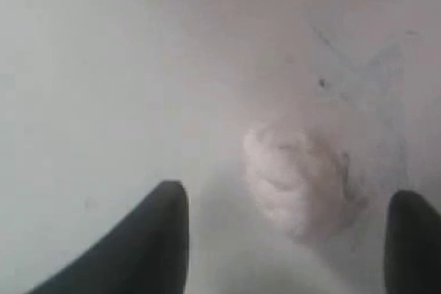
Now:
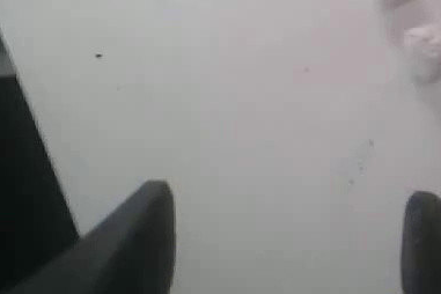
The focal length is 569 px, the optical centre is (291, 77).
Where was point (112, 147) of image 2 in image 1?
out of view
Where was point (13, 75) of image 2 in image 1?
out of view
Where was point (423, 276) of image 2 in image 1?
on the gripper
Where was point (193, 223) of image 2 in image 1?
out of view
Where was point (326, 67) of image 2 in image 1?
out of view
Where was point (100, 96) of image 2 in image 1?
out of view
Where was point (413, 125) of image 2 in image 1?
out of view
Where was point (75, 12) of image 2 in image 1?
out of view
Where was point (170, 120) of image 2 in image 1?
out of view
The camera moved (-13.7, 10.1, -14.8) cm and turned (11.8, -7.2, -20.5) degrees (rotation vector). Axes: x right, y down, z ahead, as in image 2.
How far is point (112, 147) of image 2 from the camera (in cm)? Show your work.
Match in image 1: out of view, so can't triangulate
Depth ≈ 27.1 cm
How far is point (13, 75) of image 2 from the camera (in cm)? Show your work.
Match in image 1: out of view, so can't triangulate
Depth ≈ 28.3 cm
